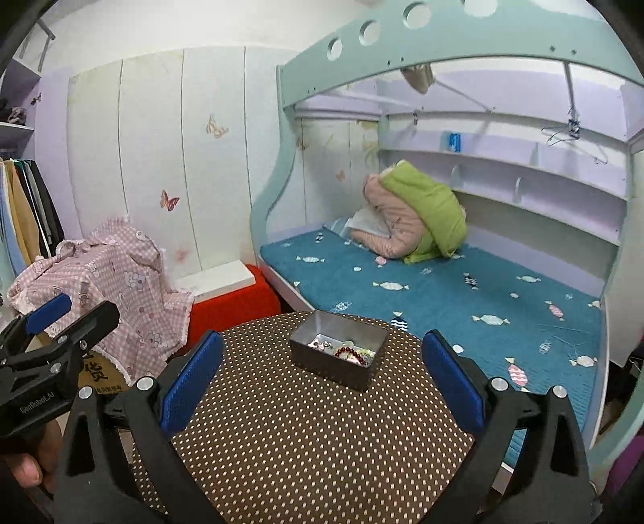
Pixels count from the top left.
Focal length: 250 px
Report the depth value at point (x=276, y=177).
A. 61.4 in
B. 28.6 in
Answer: A. 61.4 in
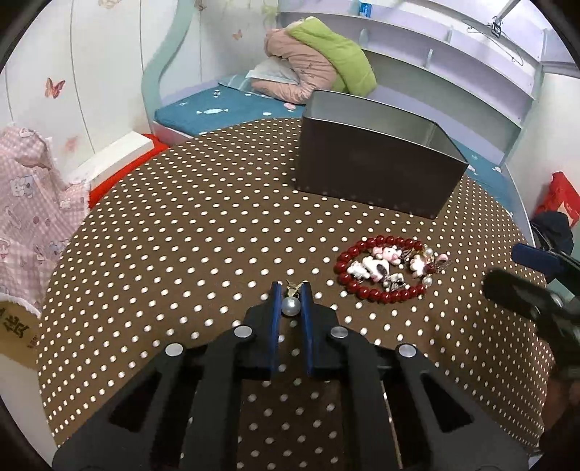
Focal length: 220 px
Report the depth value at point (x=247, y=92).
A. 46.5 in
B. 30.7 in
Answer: A. 46.5 in
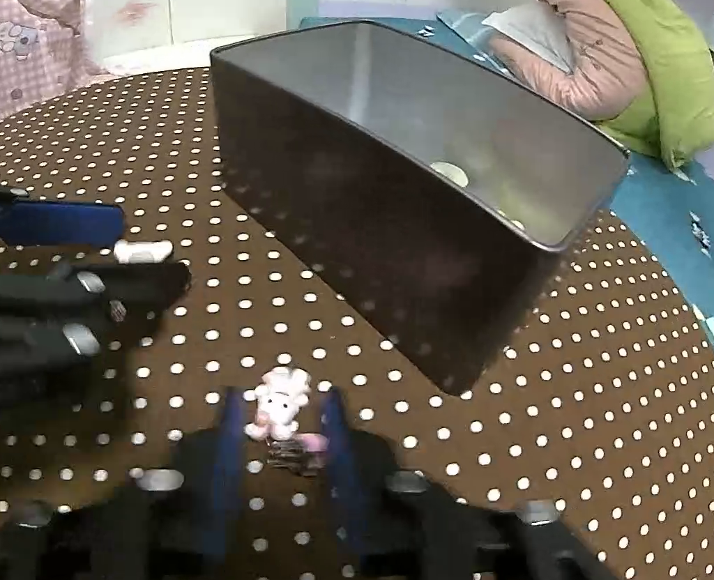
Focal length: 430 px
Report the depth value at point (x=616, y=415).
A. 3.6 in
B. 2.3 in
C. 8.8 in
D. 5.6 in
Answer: D. 5.6 in
